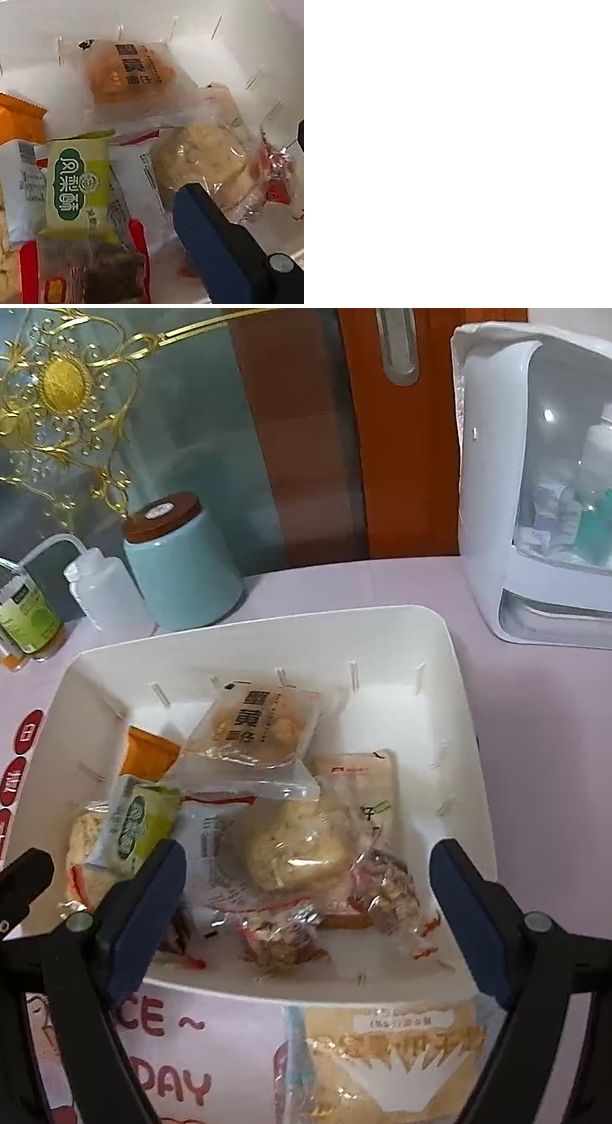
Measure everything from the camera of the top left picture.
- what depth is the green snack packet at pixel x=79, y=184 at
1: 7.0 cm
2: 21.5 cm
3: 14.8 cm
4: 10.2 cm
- 2: 21.5 cm
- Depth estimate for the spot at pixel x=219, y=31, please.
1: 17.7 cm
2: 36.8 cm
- 2: 36.8 cm
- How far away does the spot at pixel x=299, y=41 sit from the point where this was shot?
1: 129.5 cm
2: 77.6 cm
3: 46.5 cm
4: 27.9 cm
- 4: 27.9 cm
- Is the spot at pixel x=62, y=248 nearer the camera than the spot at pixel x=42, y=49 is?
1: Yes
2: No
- 1: Yes
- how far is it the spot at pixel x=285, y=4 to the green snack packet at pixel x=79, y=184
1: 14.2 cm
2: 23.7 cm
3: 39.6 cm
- 3: 39.6 cm
